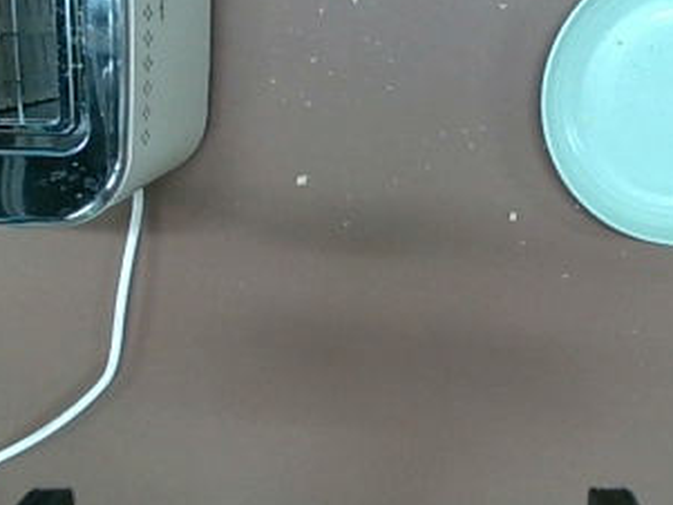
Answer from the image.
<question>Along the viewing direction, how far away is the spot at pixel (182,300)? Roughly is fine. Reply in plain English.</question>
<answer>It's 65 centimetres away.</answer>
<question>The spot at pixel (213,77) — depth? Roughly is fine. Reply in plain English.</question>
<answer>The depth is 60 centimetres.</answer>
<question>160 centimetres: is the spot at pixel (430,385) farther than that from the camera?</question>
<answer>no</answer>
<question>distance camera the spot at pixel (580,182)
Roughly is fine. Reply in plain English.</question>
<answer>Approximately 58 centimetres.</answer>
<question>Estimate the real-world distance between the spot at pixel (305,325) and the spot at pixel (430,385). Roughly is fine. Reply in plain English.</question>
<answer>Roughly 10 centimetres.</answer>
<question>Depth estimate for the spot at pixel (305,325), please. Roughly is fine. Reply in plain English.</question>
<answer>That's 65 centimetres.</answer>
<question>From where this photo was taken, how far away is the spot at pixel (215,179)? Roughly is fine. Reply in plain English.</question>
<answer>63 centimetres or so.</answer>
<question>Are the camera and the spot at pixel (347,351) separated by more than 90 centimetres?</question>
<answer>no</answer>
